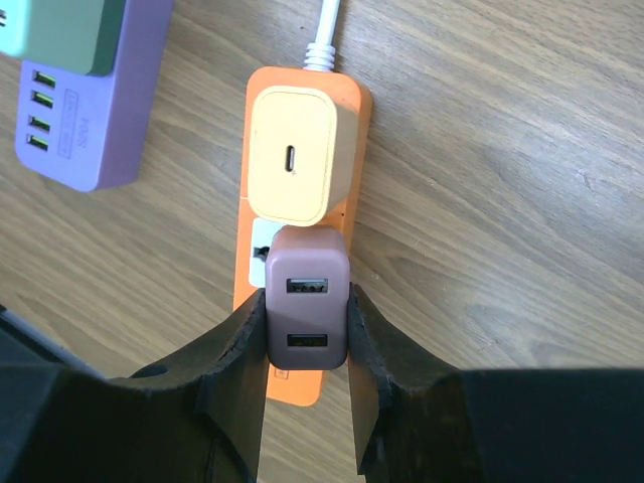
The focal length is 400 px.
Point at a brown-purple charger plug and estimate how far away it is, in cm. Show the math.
Pixel: (307, 262)
Edges: (266, 298), (347, 298)
Size in the image = 347 - 266 = 81 px
Real size ≈ 2.5 cm
Depth = focal length * real size / size in the image = 400 * 2.5 / 81 = 12.3 cm
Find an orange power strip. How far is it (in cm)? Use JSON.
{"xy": [303, 392], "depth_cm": 4.0}
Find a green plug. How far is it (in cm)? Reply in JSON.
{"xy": [70, 35], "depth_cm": 15.2}
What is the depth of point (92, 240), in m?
0.247
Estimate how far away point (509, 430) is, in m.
0.031
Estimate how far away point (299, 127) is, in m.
0.126
